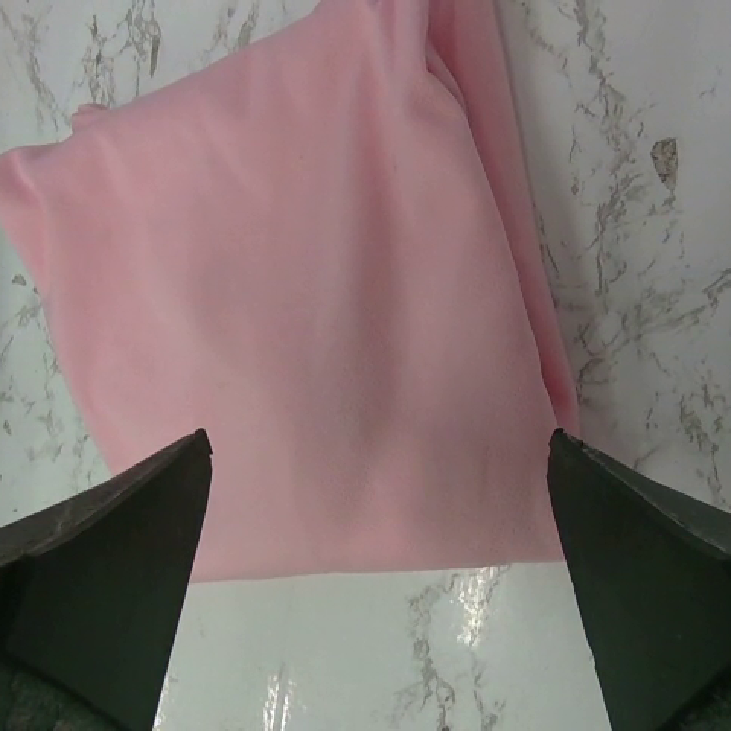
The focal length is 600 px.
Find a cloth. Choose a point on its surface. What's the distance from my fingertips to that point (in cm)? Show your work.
Where the fingertips would meet: pixel (377, 450), depth ~ 14.9 cm
Cloth: pixel (282, 252), depth ~ 20.2 cm
Ahead = object depth - fingertip depth = 20.2 - 14.9 = 5.3 cm
Right of the fingertips ~ -3.3 cm
Down from the fingertips ~ -6.0 cm
Total distance = sqrt(ahead**2 + right**2 + down**2) = sqrt(5.3**2 + (-3.3)**2 + (-6.0)**2) = 8.7 cm
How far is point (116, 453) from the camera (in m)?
0.254
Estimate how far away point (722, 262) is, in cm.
16.7
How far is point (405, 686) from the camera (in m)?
0.220
